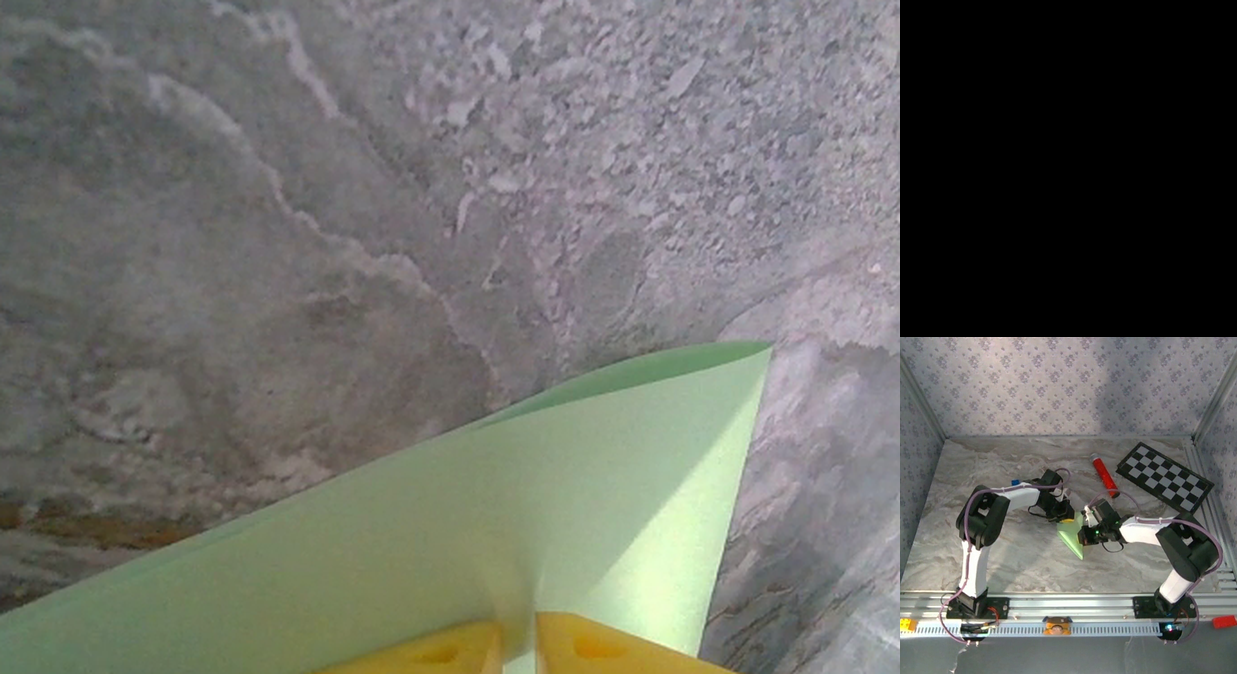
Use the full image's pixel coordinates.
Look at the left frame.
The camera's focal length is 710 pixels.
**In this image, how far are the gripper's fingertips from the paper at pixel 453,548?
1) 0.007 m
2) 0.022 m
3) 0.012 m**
2

